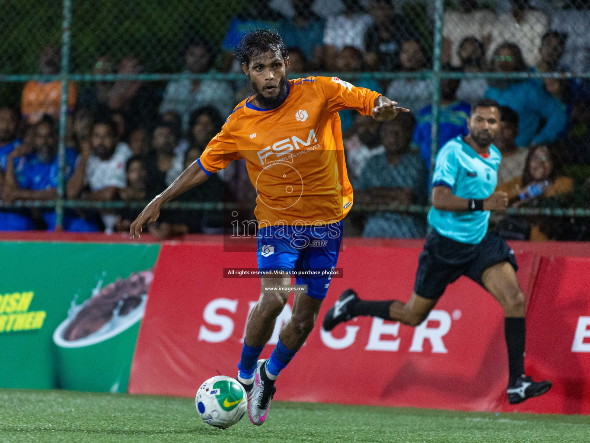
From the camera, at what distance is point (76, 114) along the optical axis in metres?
17.1

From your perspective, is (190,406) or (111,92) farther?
(111,92)

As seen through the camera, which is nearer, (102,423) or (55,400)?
(102,423)

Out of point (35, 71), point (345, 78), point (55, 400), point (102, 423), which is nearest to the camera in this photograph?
point (102, 423)

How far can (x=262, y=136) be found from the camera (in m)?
10.1

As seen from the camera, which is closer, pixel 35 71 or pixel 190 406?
pixel 190 406

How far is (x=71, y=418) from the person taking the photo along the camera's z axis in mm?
10350

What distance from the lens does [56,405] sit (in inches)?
462

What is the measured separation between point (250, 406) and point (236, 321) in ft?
12.0

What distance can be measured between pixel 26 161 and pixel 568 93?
5.61 meters

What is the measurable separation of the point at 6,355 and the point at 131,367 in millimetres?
1165

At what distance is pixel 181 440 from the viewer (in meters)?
9.09

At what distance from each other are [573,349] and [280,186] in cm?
358

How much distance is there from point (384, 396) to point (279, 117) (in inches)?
150

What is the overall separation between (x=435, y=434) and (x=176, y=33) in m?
8.90

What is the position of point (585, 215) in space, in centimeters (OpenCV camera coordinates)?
(241, -5, 1367)

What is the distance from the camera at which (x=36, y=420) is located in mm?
10161

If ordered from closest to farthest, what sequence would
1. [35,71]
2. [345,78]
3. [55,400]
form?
[55,400] < [345,78] < [35,71]

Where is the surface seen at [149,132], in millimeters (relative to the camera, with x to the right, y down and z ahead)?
(-1492, -913, 16927)

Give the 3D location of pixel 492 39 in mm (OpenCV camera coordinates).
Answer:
(1884, -1733, 15733)

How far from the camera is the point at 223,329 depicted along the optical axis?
46.0ft

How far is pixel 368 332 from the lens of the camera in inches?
541

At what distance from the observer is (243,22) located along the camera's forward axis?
17606 mm
